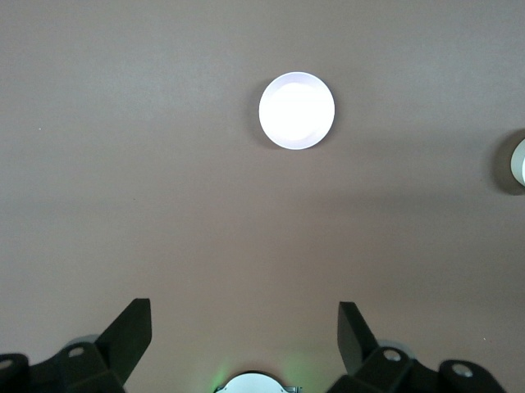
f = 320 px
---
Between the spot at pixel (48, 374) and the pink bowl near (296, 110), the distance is 50.2 cm.
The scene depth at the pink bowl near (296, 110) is 54.1 cm.
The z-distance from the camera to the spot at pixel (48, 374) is 10.1 cm.
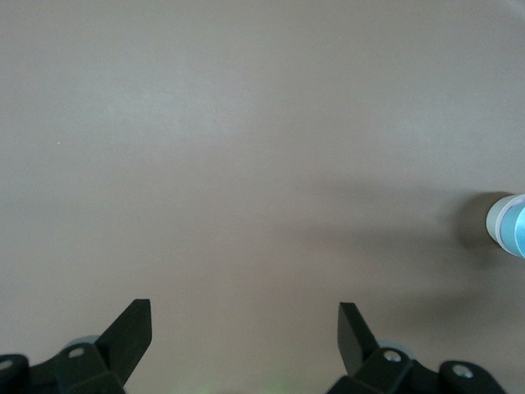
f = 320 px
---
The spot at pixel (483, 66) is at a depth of 57.4 cm.
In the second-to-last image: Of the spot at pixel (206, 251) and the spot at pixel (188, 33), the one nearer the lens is the spot at pixel (188, 33).
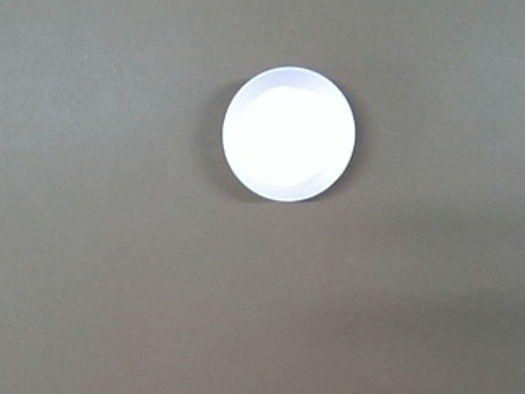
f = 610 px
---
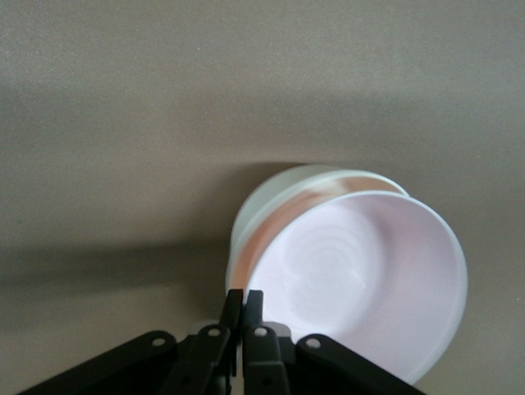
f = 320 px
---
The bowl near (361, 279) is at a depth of 19.1 cm.
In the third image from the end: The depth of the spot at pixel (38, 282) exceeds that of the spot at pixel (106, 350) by 53.8 cm.
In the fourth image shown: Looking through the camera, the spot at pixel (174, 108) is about 17.7 cm away.
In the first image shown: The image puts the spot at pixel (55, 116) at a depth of 56.7 cm.
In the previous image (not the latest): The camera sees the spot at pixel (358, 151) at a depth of 61.4 cm.
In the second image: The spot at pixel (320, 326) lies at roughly 65.4 cm from the camera.
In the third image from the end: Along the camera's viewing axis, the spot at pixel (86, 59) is 58.5 cm out.
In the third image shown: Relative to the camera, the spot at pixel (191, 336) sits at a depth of 62.1 cm.
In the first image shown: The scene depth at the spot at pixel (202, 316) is 65.6 cm.
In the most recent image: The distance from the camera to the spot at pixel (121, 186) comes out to 18.2 cm.
